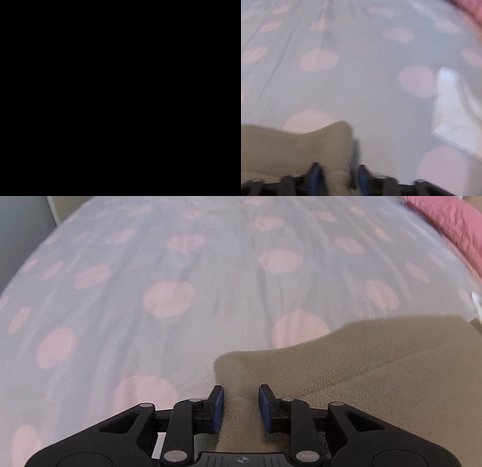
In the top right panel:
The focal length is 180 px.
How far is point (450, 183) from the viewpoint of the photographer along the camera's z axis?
17.3cm

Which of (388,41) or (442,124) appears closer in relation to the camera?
(442,124)

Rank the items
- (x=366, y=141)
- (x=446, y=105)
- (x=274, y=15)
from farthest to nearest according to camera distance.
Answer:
1. (x=274, y=15)
2. (x=446, y=105)
3. (x=366, y=141)

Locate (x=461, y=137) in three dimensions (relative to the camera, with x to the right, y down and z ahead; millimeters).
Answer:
(136, 47, 211)

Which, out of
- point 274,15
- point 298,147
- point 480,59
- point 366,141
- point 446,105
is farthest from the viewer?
point 274,15

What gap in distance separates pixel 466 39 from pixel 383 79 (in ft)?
1.002

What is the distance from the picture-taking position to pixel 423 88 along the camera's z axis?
27.2 centimetres

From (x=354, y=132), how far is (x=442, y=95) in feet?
0.495

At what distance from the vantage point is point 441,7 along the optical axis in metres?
0.563

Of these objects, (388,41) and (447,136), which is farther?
(388,41)

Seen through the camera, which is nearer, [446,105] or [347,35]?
[446,105]

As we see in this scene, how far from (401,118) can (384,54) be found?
0.144 metres

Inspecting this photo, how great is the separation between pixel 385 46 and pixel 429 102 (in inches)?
6.00

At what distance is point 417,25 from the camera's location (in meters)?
0.428

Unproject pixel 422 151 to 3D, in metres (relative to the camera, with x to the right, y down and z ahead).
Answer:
(0.074, 0.062, 0.201)

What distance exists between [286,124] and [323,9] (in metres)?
0.417

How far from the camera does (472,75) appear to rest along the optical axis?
0.304m

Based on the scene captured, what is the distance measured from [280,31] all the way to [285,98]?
261 millimetres

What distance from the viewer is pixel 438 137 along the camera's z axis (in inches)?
8.41

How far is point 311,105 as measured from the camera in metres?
0.246

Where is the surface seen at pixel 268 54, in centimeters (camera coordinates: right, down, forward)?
(-19.6, -10.0, 34.3)

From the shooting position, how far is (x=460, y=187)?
16.8 centimetres

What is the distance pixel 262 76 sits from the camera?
0.964ft
